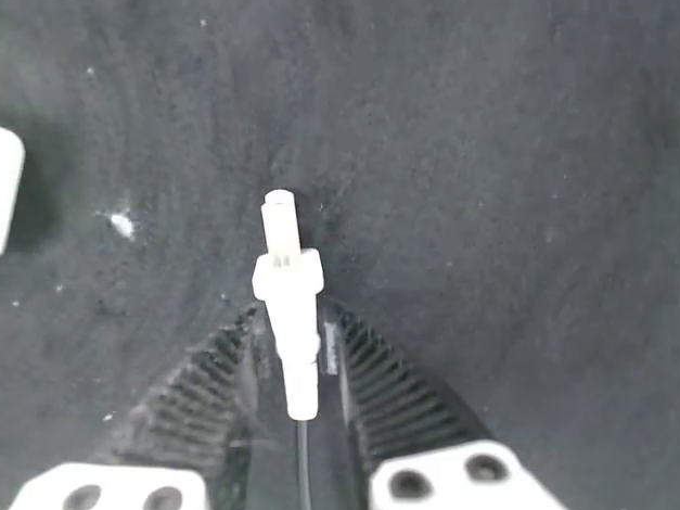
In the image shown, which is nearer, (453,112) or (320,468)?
(453,112)

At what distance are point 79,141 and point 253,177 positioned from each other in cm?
3.8

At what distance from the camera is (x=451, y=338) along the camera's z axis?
0.128 metres

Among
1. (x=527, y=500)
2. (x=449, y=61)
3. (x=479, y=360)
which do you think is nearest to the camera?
(x=527, y=500)

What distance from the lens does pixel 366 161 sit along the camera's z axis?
0.113 meters

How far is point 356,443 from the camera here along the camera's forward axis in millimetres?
87

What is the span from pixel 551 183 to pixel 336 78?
0.186 ft

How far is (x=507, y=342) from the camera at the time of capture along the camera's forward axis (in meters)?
0.130

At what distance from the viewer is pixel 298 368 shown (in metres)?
0.117

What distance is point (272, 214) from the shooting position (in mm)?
109

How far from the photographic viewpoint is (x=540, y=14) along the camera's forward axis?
0.352 feet

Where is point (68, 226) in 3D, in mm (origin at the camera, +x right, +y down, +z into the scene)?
(-62, -7, 112)

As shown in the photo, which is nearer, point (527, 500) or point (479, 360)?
point (527, 500)

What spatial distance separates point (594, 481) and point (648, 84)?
11.0 centimetres

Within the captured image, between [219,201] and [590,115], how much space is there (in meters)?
0.088

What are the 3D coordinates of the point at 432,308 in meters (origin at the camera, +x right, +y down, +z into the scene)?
(0.023, 0.014, 0.125)

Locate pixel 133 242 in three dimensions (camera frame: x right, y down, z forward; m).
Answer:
(-0.048, -0.003, 0.114)

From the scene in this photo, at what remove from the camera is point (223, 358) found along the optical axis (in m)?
0.102

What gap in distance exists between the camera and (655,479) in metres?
0.147

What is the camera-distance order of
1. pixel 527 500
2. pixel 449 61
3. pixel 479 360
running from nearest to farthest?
pixel 527 500 → pixel 449 61 → pixel 479 360

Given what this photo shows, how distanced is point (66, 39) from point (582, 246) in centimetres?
12.7

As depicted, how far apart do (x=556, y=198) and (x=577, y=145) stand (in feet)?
0.042

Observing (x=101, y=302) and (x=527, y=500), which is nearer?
(x=527, y=500)
